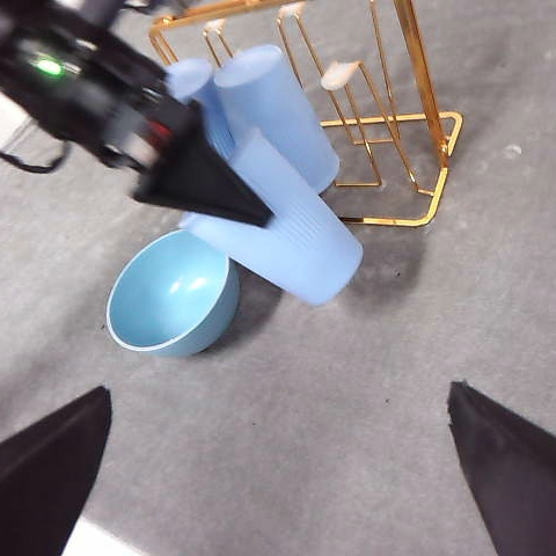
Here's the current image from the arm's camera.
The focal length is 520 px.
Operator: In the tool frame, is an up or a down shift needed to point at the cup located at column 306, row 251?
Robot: down
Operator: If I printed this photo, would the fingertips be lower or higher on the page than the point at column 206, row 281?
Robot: lower
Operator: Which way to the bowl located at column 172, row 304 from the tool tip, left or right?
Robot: left
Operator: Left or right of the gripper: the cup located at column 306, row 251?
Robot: right
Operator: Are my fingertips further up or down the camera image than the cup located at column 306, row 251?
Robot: down
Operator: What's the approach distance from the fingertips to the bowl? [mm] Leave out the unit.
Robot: 334
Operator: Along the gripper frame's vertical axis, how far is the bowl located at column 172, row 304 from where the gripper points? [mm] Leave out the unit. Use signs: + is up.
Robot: -125
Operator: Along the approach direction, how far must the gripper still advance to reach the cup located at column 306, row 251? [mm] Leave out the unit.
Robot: 191
